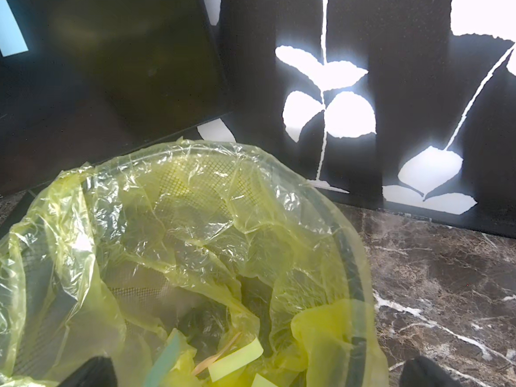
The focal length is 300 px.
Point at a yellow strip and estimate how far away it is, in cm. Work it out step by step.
Location: (250, 352)
Endpoints: (209, 375), (261, 345)
Size in the image = √((261 − 209)² + (375 − 345)²) = 60 px
Actual size ≈ 6.7 cm
Depth = focal length × actual size ÷ size in the image = 300 × 6.7 ÷ 60 = 33.5 cm
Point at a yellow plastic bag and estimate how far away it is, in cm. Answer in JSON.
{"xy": [183, 237], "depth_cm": 30.7}
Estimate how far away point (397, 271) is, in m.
0.441
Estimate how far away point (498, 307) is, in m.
0.399
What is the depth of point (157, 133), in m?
0.359
